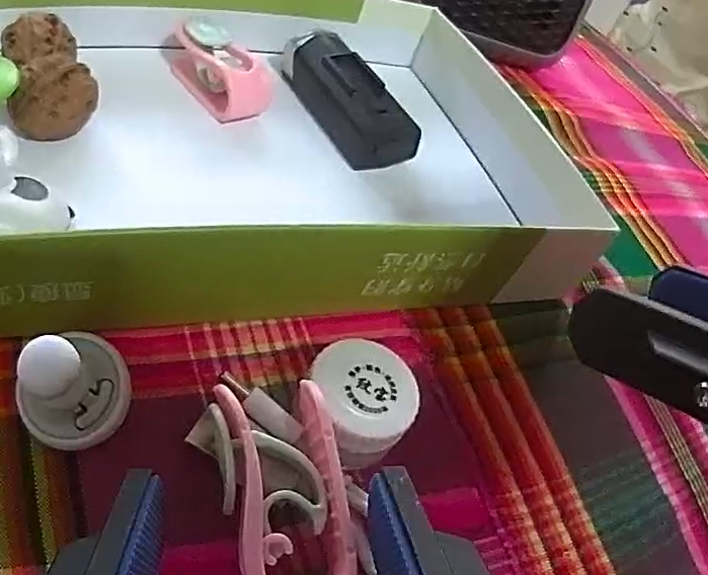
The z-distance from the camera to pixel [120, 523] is 90 millimeters.
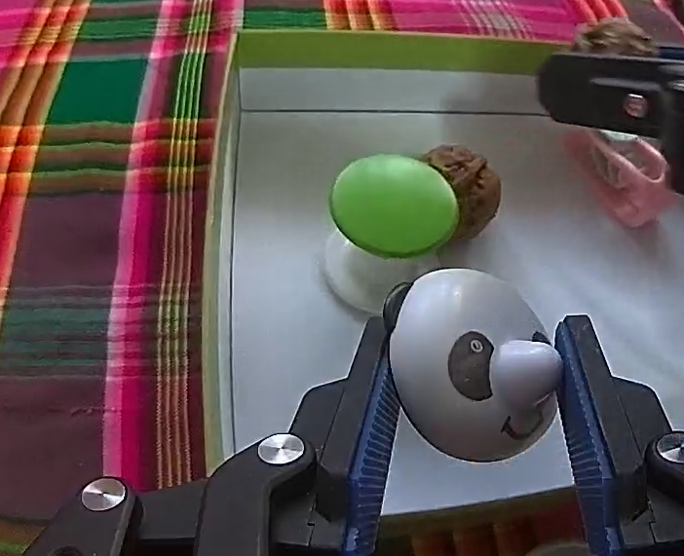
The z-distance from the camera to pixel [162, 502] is 81 millimeters.
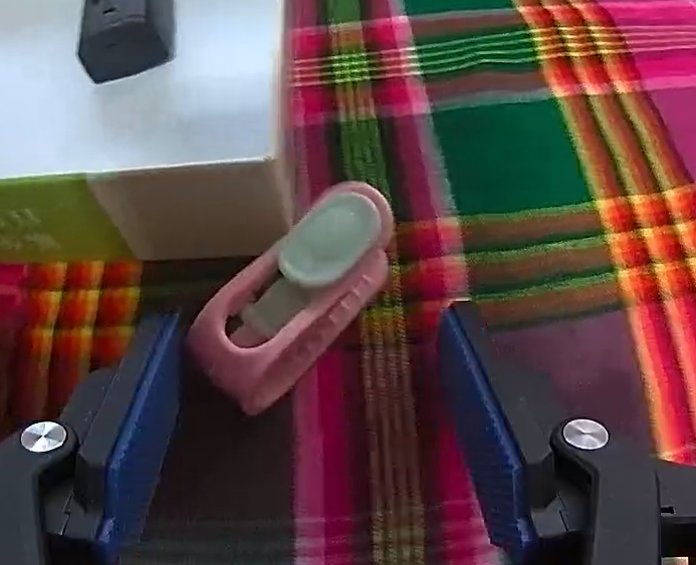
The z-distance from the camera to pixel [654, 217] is 141 millimeters.
